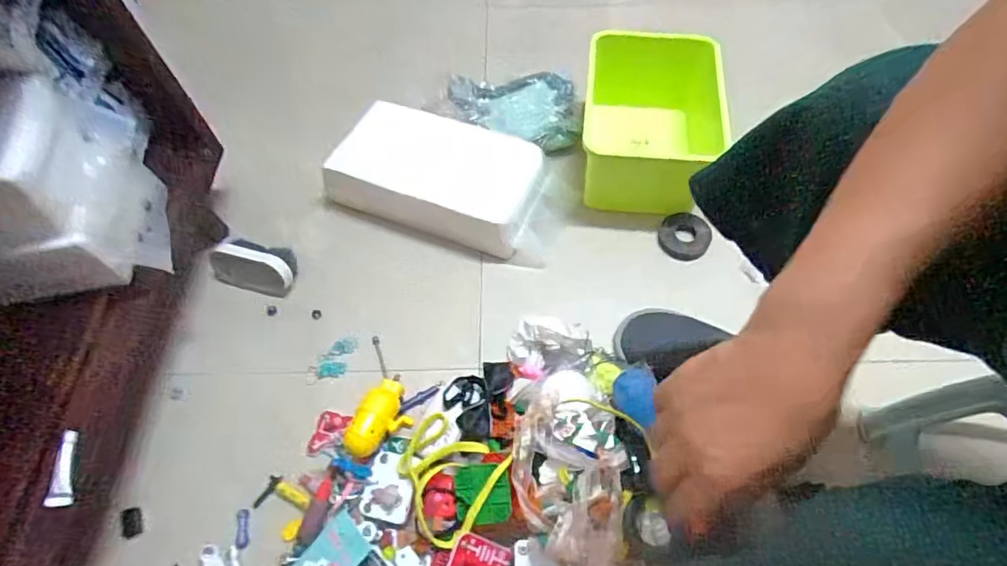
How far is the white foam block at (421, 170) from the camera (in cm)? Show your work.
Edges: (341, 140), (536, 207)
Actual size: about 32.6 cm
Size in pixels = sqrt((536 - 341)^2 + (207 - 140)^2) = 206 px
Focal length: about 530 px
Depth = focal length * actual size / size in pixels = 530 * 32.6 / 206 = 83.9 cm
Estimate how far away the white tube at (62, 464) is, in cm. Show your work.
Edges: (77, 431), (55, 508)
Actual size: about 8.4 cm
Size in pixels = sqrt((77 - 55)^2 + (508 - 431)^2) = 80 px
Depth = focal length * actual size / size in pixels = 530 * 8.4 / 80 = 55.6 cm
